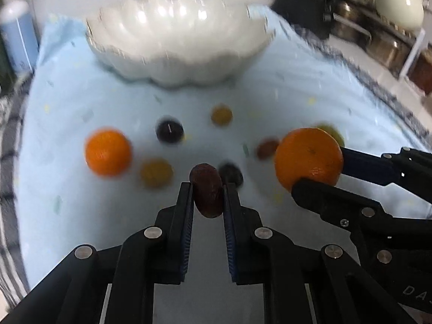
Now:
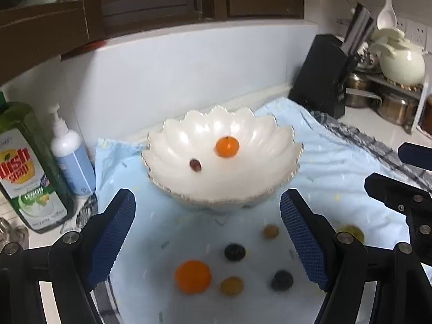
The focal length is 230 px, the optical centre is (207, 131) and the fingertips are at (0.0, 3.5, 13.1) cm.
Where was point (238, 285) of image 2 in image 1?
[164, 174]
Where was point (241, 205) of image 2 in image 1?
[187, 77]
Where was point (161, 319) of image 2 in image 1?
[57, 208]
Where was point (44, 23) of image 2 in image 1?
out of view
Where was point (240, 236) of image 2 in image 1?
[180, 114]
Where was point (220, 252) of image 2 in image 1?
[151, 129]
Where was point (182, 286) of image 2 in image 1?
[91, 163]
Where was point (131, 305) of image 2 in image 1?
[30, 188]
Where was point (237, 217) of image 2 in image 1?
[181, 94]
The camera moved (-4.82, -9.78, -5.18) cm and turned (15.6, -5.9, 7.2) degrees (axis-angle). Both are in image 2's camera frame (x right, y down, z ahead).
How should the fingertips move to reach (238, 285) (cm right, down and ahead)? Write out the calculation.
Same point in image 1: (164, 174)
Lens distortion: too large to triangulate
Depth ≈ 22.9 cm
Right of the camera ≈ 3.7 cm
Down from the camera ≈ 18.5 cm
From the fingertips = (right, down, depth) - fingertips = (3.7, 18.5, 22.9) - (0.0, 3.5, 13.1) = (3.7, 15.0, 9.8) cm
Between the fingers? no
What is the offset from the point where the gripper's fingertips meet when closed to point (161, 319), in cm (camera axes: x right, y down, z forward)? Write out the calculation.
Same point in image 1: (57, 208)
Lens distortion: too large to triangulate
Depth ≈ 19.9 cm
Right of the camera ≈ -5.5 cm
Down from the camera ≈ 22.2 cm
From the fingertips = (right, down, depth) - fingertips = (-5.5, 22.2, 19.9) - (0.0, 3.5, 13.1) = (-5.5, 18.7, 6.8) cm
Between the fingers? no
